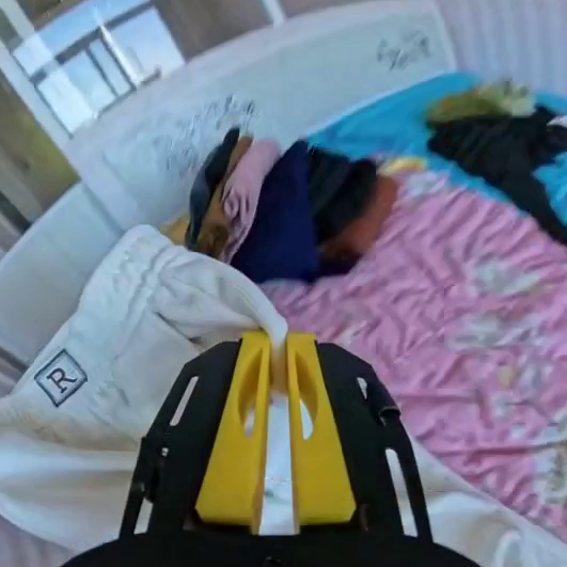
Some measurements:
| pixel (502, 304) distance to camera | 402 millimetres |
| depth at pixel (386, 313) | 490 millimetres |
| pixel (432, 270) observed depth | 493 millimetres |
